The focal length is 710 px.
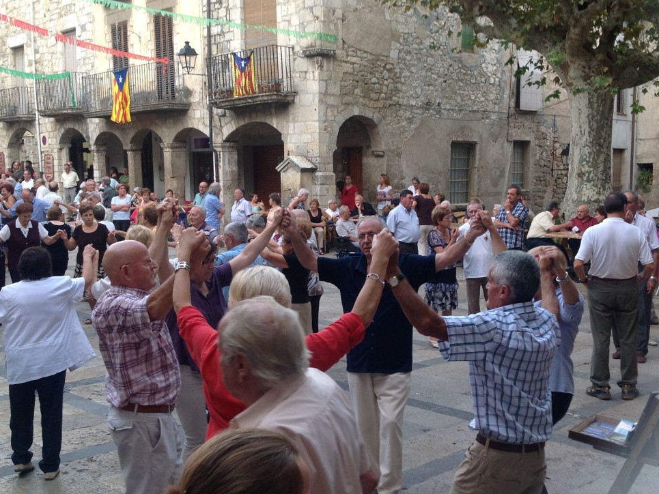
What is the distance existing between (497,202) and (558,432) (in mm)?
17328

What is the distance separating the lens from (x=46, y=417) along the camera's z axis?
478cm

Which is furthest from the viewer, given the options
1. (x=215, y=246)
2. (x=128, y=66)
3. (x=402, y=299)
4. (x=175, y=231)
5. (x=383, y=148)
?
(x=128, y=66)

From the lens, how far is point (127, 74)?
21472 millimetres

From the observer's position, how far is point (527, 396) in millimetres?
2945

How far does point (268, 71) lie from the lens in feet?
59.0

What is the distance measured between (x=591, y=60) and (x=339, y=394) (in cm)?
1214

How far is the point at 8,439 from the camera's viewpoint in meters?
5.66

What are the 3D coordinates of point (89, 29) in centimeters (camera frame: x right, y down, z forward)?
(-803, -729, 2392)

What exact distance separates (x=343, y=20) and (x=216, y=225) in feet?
20.4

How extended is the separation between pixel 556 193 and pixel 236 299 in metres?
22.3

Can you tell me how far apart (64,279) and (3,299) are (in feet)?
1.31

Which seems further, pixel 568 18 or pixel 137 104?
pixel 137 104

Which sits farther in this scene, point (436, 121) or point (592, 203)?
point (436, 121)

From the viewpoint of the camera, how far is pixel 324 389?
2215mm

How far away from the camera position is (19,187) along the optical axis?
1918 cm

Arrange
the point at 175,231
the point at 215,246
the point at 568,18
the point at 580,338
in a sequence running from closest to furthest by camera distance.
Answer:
the point at 215,246 → the point at 175,231 → the point at 580,338 → the point at 568,18

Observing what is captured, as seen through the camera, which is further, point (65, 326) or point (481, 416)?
point (65, 326)

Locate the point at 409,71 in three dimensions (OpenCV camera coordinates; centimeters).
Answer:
(218, -479, 1943)

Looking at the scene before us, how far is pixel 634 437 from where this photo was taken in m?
3.90

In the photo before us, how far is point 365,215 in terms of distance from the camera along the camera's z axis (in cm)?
1732

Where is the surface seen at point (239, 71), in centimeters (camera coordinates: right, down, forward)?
(-231, -450, 1824)

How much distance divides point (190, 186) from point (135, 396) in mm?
20213
